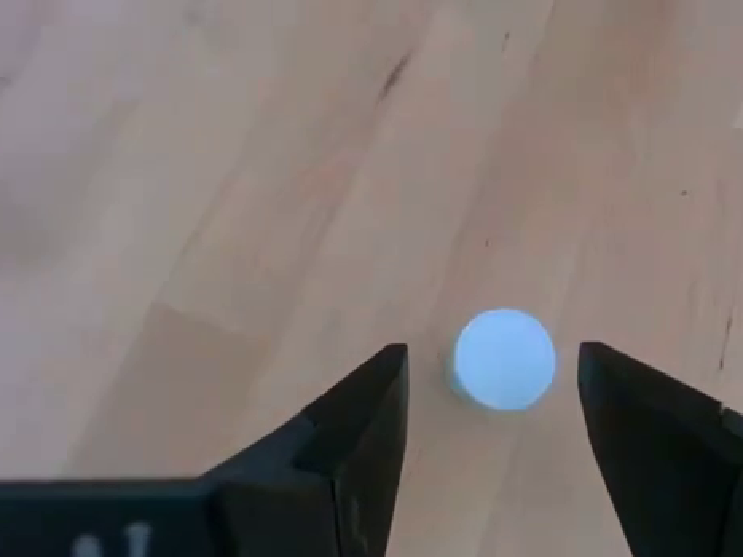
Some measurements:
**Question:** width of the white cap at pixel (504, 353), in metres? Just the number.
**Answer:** 0.027

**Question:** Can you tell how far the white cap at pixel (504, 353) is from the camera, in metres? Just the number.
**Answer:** 0.134

